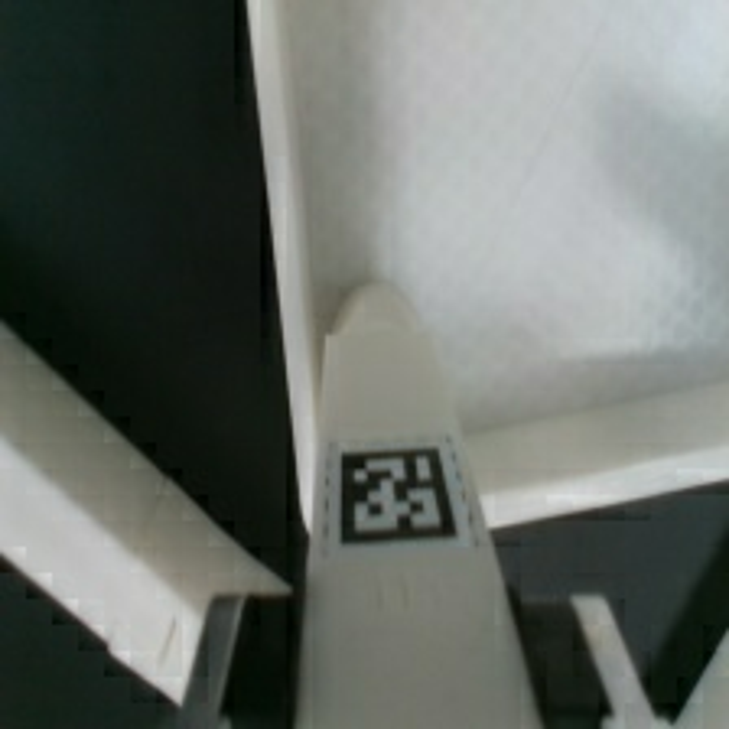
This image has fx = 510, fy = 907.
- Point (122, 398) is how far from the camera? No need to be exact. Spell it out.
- One hundred seventy-nine millimetres
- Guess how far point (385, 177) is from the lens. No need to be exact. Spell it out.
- One hundred sixty-eight millimetres
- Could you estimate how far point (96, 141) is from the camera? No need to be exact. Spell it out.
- One hundred sixty-two millimetres
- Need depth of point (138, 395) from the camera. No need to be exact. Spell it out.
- One hundred seventy-nine millimetres
